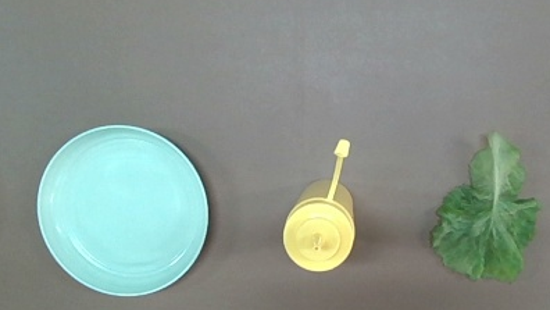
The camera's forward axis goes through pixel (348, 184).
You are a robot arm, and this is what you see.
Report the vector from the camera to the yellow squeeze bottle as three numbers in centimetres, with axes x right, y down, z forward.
(-2.5, 4.2, 46.1)
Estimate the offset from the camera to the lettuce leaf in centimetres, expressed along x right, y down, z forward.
(15.7, 5.2, 61.2)
